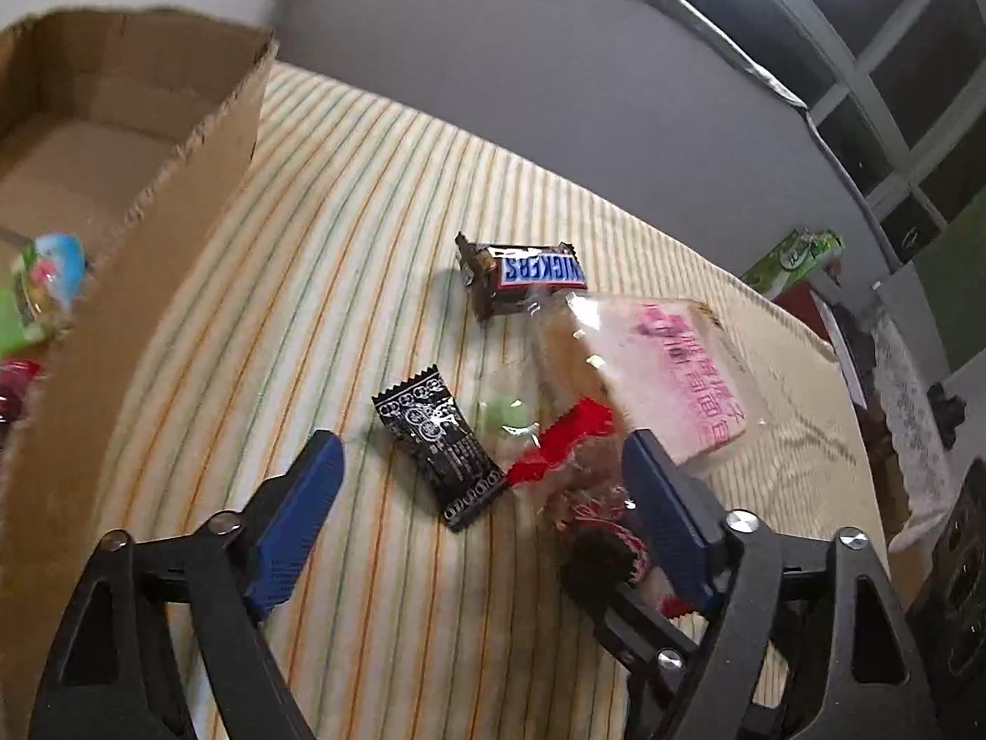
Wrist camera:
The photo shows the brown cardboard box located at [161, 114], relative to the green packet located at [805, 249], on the left.
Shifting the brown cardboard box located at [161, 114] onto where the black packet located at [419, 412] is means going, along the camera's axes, 115mm right, 116mm down and 7mm forward.
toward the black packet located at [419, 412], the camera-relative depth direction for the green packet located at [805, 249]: closer
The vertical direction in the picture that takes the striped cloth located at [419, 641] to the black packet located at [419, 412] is up.
